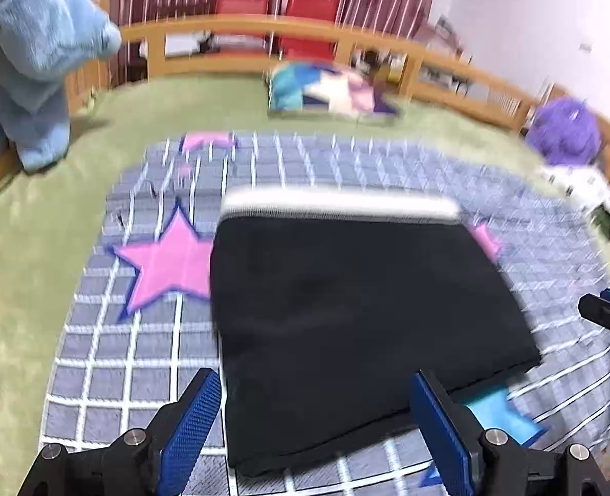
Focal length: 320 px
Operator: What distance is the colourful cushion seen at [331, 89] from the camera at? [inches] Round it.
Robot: It's 30 inches away.
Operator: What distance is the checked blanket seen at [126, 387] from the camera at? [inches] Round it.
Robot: It's 8 inches away.
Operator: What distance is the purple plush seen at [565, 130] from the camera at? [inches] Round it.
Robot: It's 38 inches away.
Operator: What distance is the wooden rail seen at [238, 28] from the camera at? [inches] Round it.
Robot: It's 33 inches away.
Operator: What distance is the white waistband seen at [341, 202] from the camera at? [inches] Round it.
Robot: It's 14 inches away.
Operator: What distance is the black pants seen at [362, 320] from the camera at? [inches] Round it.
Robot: It's 10 inches away.
